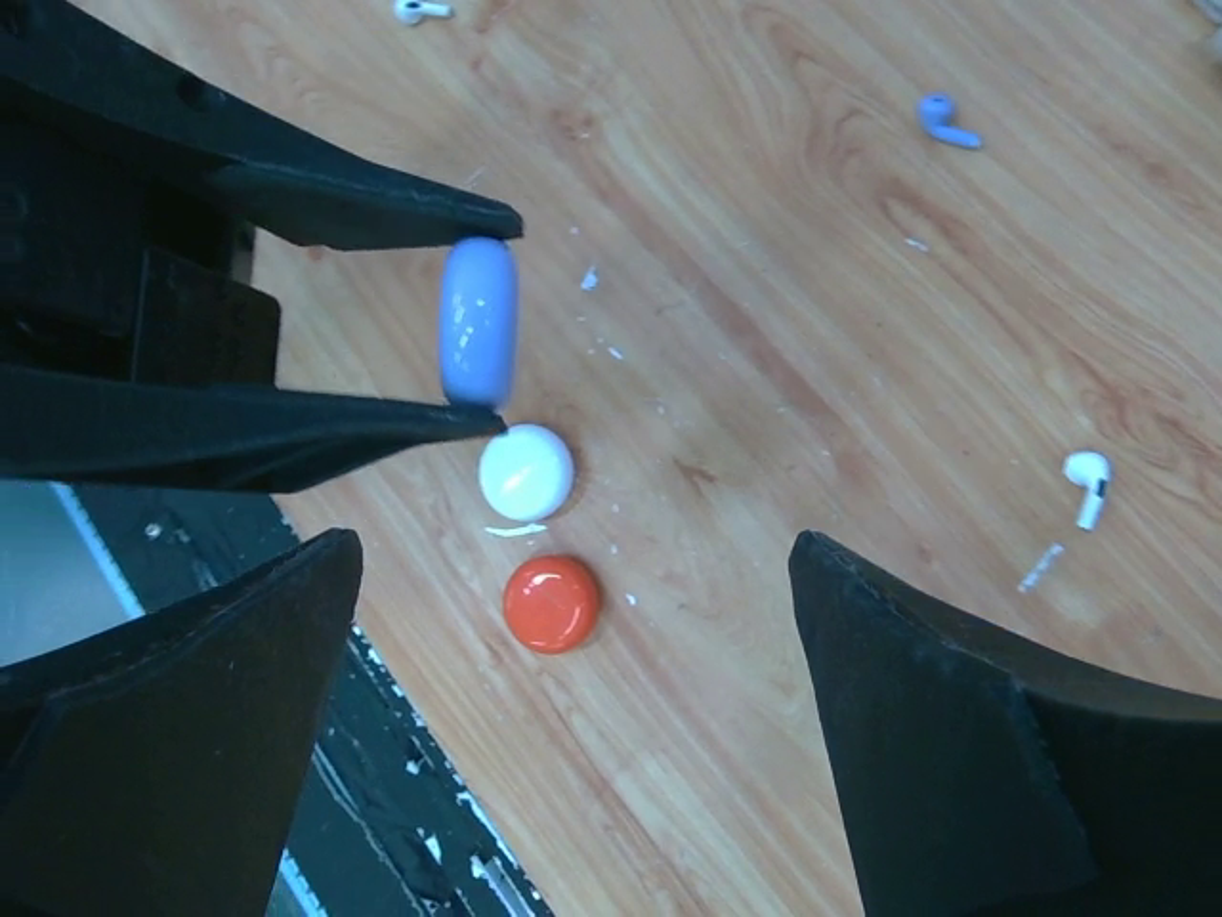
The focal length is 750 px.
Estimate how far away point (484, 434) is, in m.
0.199
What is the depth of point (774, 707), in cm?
35.5
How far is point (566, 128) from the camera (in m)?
0.397
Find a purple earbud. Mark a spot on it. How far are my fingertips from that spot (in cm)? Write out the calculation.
Where the fingertips would meet: at (573, 551), depth ≈ 14.9 cm
Purple earbud: at (936, 113), depth ≈ 33.7 cm
Forward = object depth - fingertip depth = 33.7 - 14.9 = 18.8 cm
Right of the fingertips ≈ 15.8 cm
Down from the fingertips ≈ -17.5 cm
Distance = sqrt(forward^2 + right^2 + down^2) = sqrt(18.8^2 + 15.8^2 + (-17.5)^2) = 30.2 cm
